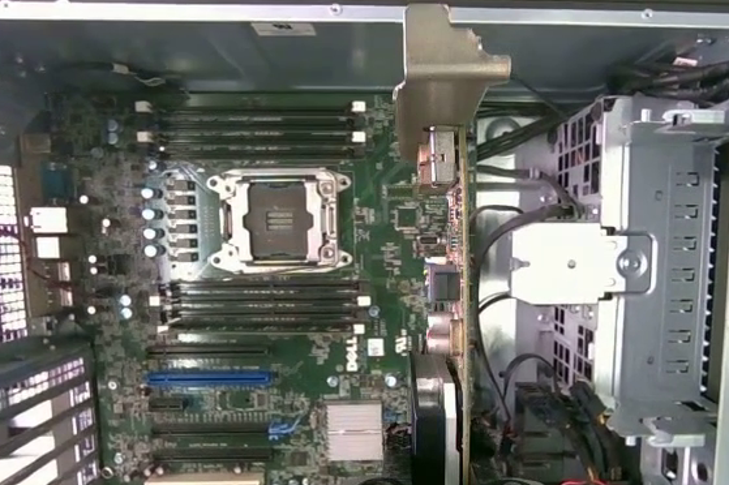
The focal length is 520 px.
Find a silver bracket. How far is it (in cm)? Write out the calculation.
Pixel: (565, 262)
Endpoints: (511, 263), (651, 263)
Apparent size = 651 - 511 = 140 px
Actual size ≈ 8.4 cm
Depth = focal length × actual size / apparent size = 520 × 8.4 / 140 = 31.2 cm
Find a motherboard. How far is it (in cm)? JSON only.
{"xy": [266, 271], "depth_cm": 37.6}
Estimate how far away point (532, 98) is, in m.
0.373
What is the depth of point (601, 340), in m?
0.313
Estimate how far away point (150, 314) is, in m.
0.378
